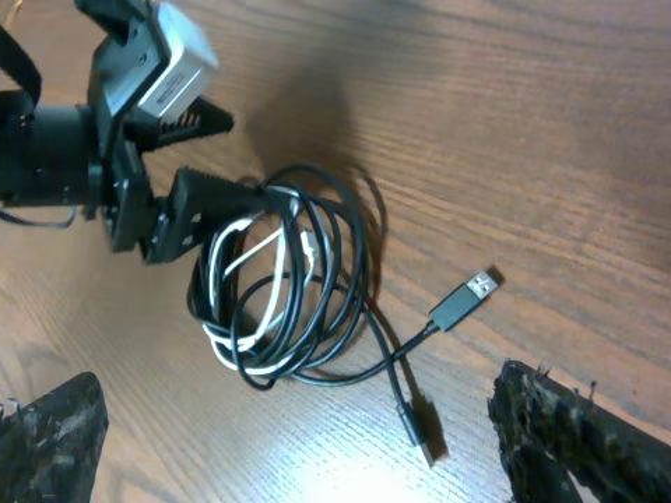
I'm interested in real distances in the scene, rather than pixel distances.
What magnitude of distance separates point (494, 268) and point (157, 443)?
288mm

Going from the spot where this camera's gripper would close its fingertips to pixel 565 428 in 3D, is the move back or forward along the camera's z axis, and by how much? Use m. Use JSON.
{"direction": "back", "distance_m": 0.018}

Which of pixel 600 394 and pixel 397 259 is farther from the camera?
pixel 397 259

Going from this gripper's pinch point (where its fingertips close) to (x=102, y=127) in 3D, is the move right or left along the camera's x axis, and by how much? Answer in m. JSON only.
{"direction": "left", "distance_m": 0.114}

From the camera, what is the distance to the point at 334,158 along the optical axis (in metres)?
0.336

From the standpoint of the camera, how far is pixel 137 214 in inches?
9.45

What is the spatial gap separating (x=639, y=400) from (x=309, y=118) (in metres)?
0.271

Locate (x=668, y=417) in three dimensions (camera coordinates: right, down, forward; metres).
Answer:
(0.147, 0.074, 0.218)

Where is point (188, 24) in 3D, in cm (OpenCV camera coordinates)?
(-7.2, -11.0, 21.2)

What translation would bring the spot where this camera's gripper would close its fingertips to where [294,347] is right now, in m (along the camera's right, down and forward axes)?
(-0.016, 0.026, 0.192)

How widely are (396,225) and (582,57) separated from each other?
14.0 cm

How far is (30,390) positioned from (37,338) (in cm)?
5.5

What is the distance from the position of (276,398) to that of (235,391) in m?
0.037

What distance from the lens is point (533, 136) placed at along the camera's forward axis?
274 mm

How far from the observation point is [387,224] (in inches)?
11.95

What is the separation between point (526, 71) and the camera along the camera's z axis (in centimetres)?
28.5

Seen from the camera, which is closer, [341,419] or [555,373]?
[555,373]

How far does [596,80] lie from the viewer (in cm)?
26.6

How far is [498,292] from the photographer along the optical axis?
263 mm

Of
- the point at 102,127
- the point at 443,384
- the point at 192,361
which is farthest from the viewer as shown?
the point at 192,361

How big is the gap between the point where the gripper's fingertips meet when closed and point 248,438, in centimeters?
24.6

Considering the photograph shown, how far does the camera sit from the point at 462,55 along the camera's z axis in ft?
1.010

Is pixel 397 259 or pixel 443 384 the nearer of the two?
pixel 443 384

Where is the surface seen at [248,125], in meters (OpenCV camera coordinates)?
(-0.076, -0.110, 0.387)

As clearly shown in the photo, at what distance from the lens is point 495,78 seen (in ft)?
0.961

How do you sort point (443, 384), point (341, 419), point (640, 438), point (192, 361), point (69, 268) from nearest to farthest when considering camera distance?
1. point (640, 438)
2. point (443, 384)
3. point (341, 419)
4. point (192, 361)
5. point (69, 268)

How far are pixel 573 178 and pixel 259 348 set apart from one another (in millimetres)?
218
